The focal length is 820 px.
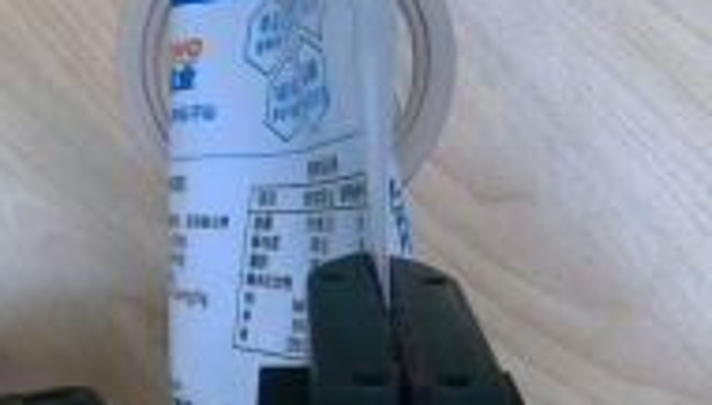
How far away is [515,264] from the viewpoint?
0.284m

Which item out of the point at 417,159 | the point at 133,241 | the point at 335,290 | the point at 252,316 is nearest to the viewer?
the point at 335,290

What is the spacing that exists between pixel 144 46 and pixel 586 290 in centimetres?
17.2

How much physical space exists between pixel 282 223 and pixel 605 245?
0.172 meters

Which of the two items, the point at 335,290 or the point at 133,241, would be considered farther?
the point at 133,241

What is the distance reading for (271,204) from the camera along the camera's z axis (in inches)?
5.77

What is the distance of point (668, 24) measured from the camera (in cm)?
29.5

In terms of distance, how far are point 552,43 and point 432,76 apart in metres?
0.113

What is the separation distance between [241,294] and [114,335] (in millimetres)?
141

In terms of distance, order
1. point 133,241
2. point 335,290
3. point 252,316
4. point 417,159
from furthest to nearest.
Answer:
point 133,241
point 417,159
point 252,316
point 335,290

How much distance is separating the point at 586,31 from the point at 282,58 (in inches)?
7.16

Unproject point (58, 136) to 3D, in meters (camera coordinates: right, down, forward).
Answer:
(-0.104, -0.023, 0.281)

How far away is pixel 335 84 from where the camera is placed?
13.1 centimetres

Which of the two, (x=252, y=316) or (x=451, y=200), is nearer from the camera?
(x=252, y=316)

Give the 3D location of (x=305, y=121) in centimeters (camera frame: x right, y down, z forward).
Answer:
(-0.9, -1.3, 13.9)

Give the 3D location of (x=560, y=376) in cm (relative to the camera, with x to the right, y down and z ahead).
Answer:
(7.0, 6.0, 28.1)

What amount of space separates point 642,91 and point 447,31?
0.122 m

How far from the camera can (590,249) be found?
28.6 centimetres

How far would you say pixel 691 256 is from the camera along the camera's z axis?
28.8 centimetres

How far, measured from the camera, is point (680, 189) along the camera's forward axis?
11.40 inches

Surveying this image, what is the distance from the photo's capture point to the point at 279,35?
13.9 centimetres

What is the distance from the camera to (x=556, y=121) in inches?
11.41

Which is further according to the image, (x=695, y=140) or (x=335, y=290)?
(x=695, y=140)
